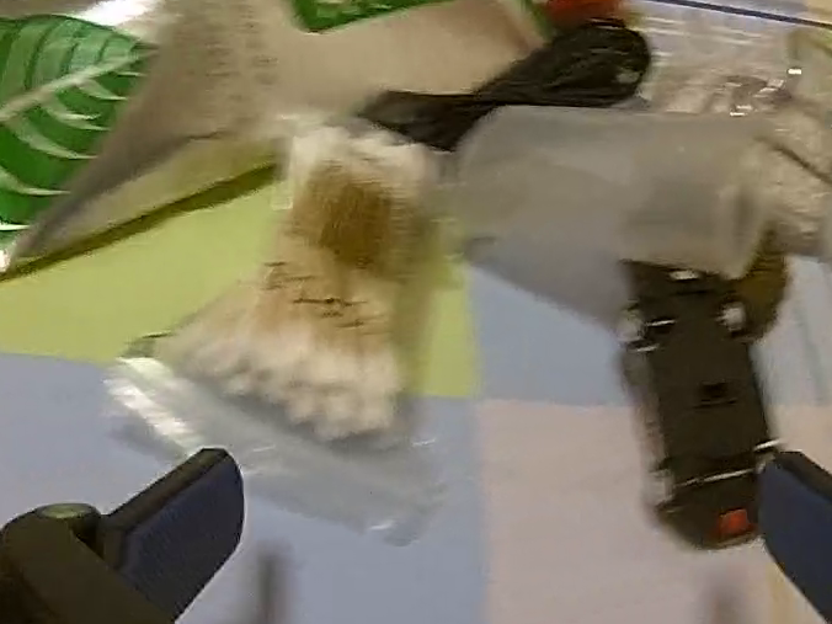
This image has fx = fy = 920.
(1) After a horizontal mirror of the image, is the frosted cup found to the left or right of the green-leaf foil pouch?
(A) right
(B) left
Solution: B
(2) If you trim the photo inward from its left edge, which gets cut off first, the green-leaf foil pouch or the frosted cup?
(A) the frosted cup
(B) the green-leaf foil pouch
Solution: B
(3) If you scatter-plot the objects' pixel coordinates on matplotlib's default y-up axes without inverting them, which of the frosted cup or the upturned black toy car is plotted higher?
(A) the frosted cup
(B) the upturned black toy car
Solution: B
